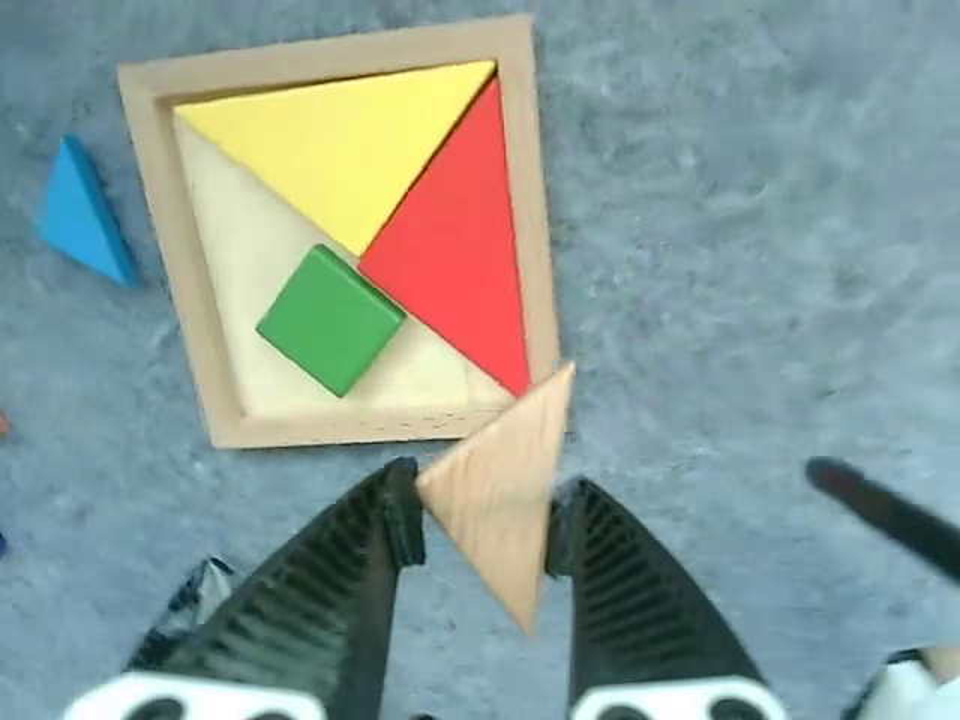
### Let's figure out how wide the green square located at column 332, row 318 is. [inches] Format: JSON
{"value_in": 1.4}

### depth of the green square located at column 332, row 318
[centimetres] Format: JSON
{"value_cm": 21.1}

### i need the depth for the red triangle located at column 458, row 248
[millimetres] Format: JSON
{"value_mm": 201}

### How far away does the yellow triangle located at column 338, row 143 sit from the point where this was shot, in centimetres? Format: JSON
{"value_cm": 19.7}

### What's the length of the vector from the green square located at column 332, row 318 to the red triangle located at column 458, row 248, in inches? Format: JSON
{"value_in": 1.8}

